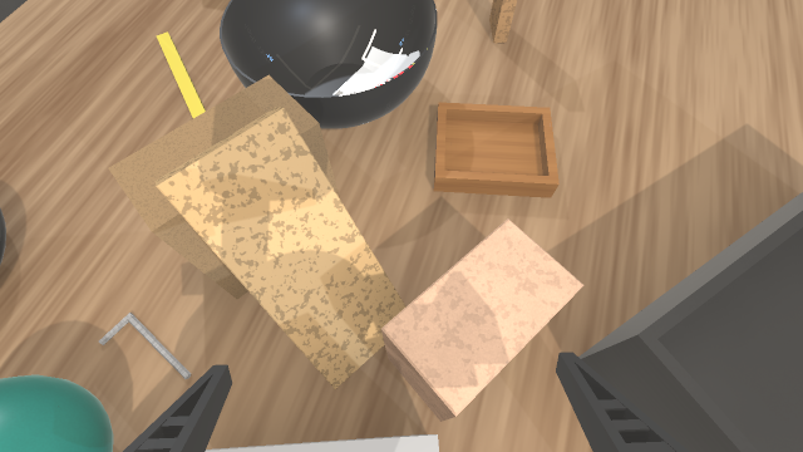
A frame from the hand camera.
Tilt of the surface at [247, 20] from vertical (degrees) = 11
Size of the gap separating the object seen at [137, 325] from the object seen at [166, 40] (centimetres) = 11.1
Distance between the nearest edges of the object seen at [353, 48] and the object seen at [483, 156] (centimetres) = 1.8
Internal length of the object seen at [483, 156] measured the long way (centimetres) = 6.1
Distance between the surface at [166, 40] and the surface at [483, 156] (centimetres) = 25.2
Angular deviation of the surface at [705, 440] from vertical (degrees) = 0
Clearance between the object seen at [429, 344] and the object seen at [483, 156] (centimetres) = 5.2
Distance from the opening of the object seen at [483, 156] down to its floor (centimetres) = 1.0
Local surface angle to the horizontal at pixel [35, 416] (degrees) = 51
